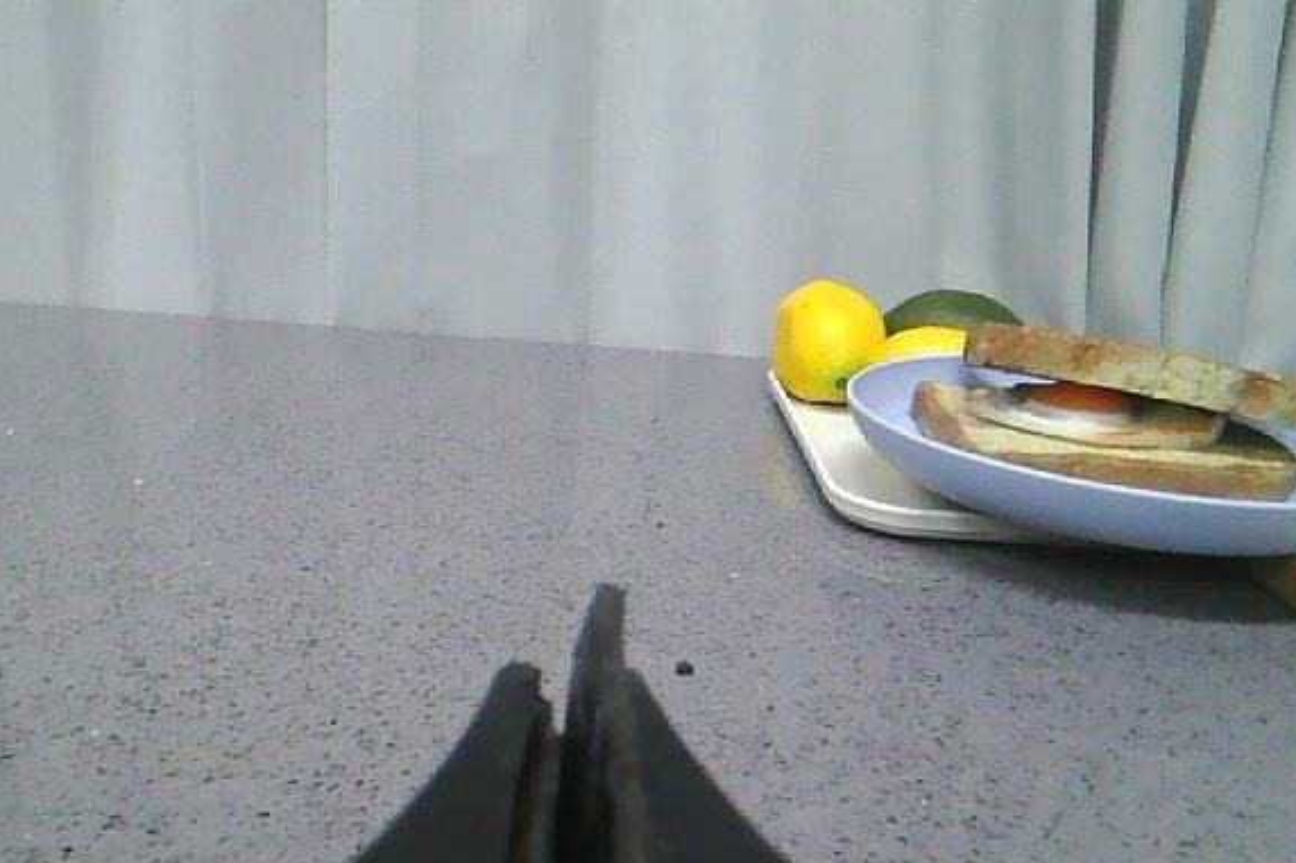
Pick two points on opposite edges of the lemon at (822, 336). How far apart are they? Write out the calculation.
Actual size ≈ 6.9 cm
Edge pixels: (789, 393), (851, 288)
Size in the image = √((851 − 789)² + (393 − 288)²) = 122 px
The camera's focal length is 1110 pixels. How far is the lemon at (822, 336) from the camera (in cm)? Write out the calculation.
Distance from the camera = focal length × actual size / size in the image = 1110 × 6.9 / 122 = 62.8 cm
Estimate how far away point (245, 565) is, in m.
0.40
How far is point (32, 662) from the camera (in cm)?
32.6
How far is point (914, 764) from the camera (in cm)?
29.9
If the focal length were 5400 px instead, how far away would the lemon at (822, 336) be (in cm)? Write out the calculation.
Distance from the camera = focal length × actual size / size in the image = 5400 × 6.9 / 122 = 305.4 cm
